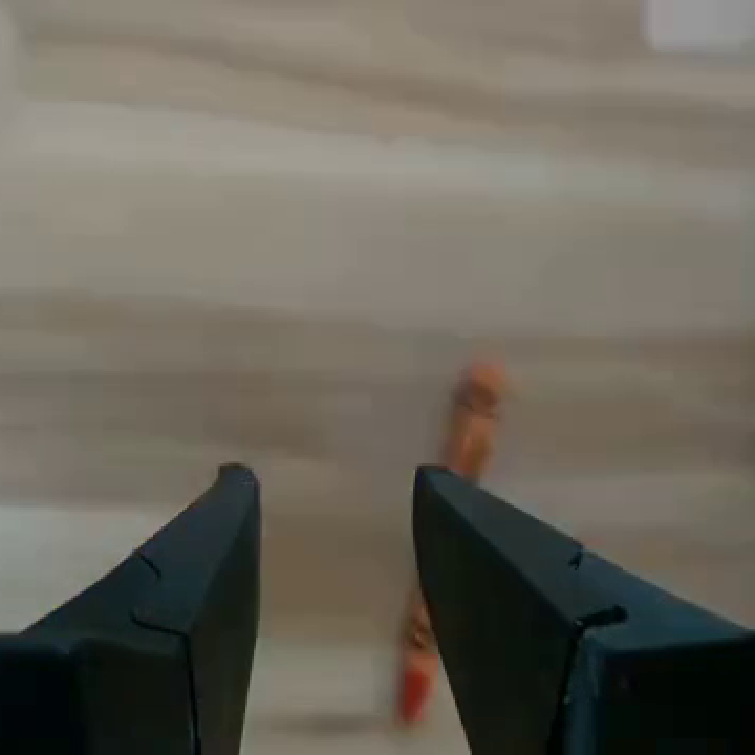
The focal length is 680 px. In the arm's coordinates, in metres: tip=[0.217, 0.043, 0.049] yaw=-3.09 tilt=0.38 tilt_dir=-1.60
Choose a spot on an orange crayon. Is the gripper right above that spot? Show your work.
Orange crayon: at (472, 428)
Going straight down, the gripper lands at: (316, 456)
Offset right in the image ≈ 0.041 m
Offset up in the image ≈ 0.007 m
Image right, in the arm's axes = (cos(yaw), sin(yaw)) = (cos(-3.09), sin(-3.09)) = (-0.999, -0.052)
Image up, in the arm's axes = (-sin(yaw), cos(yaw)) = (0.052, -0.999)
Move = offset right × image right + offset up × image up = 0.041 × (-0.999, -0.052) + 0.007 × (0.052, -0.999) = (-0.041, -0.009) m
Target = tip + move = (0.217, 0.043) + (-0.041, -0.009) = (0.176, 0.034) m
Length of the move = √((-0.041)² + (-0.009)²) = 0.042 m
Lined up (within 0.02 m)? 0.042 ≥ 0.02, so no
